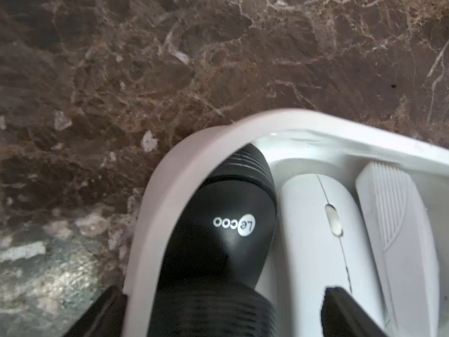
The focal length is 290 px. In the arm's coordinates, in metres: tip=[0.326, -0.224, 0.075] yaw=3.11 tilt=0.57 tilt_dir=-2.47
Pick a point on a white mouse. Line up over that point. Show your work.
White mouse: pixel (328, 254)
Going straight down, the gripper lands at: (175, 230)
Offset right in the picture ≈ 0.062 m
Offset up in the picture ≈ -0.007 m
Picture right, in the arm's axes = (cos(yaw), sin(yaw)) = (cos(3.11), sin(3.11)) = (-1.000, 0.032)
Picture up, in the arm's axes = (-sin(yaw), cos(yaw)) = (-0.032, -1.000)
Move = offset right * picture right + offset up * picture up = 0.062 * (-1.000, 0.032) + (-0.007) * (-0.032, -1.000) = (-0.062, 0.009) m
Target = tip + move = (0.326, -0.224) + (-0.062, 0.009) = (0.264, -0.215) m
Distance to move = sqrt((-0.062)^2 + 0.009^2) = 0.063 m
Lined up before the move (within 0.02 m)? 0.063 >= 0.02, so no
